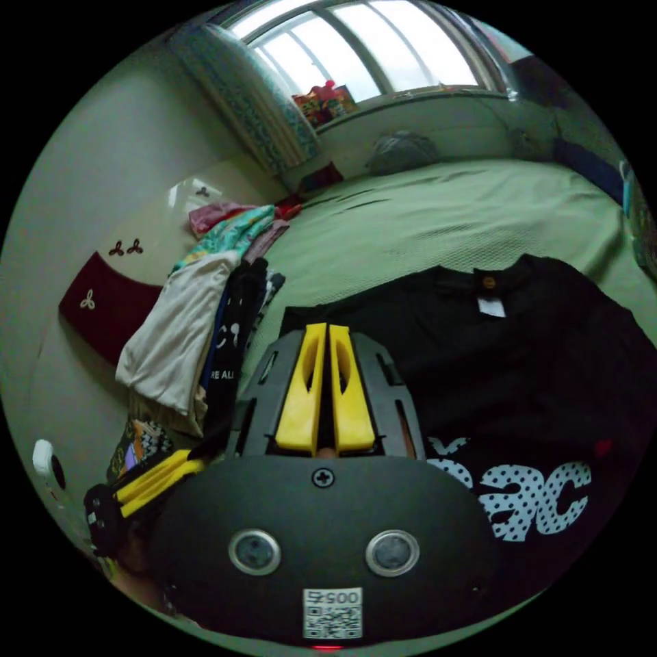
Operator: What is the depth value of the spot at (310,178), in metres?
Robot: approx. 1.359 metres
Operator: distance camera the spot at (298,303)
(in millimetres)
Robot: approx. 435 millimetres
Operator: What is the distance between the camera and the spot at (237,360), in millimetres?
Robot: approx. 360 millimetres
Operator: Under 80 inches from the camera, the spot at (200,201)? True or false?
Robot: true
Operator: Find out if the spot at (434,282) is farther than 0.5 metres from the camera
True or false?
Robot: false
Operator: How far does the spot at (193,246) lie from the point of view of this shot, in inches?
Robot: approx. 35.8 inches
